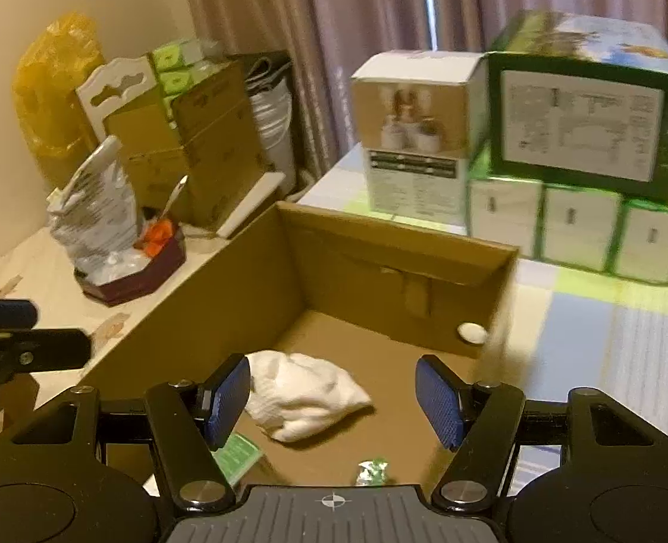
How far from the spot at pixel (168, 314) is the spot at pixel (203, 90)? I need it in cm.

About 99.5 cm.

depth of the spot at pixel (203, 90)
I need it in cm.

About 112.0 cm.

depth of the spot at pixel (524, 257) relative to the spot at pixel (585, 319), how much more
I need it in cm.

About 8.0 cm.

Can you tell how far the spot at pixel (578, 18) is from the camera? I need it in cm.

About 44.1 cm.

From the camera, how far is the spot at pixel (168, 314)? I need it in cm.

About 31.1 cm.

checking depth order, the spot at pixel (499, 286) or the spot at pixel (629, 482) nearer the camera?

The spot at pixel (629, 482).

